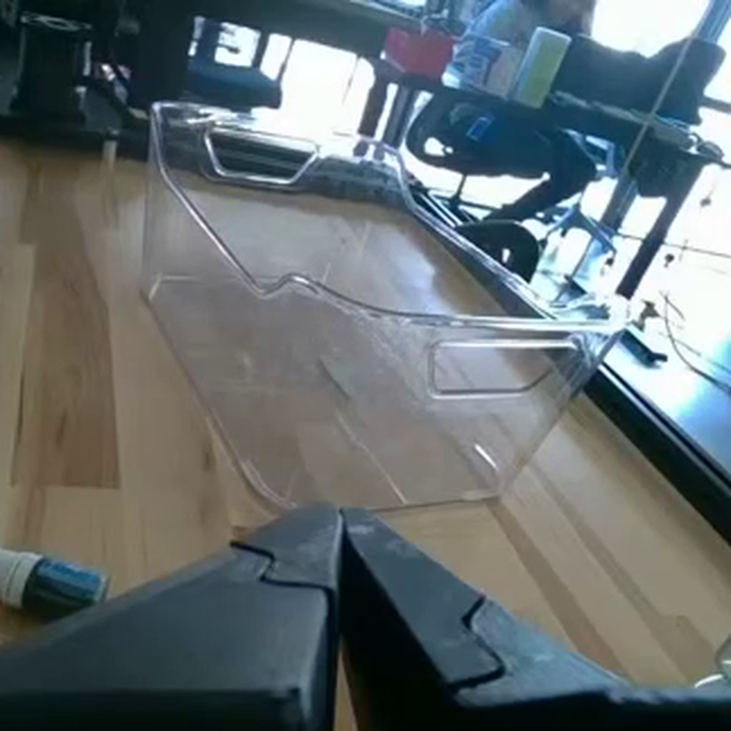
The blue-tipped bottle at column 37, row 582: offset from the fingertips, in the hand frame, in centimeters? Left: 8.7 cm, down: 7.9 cm, forward: 10.3 cm
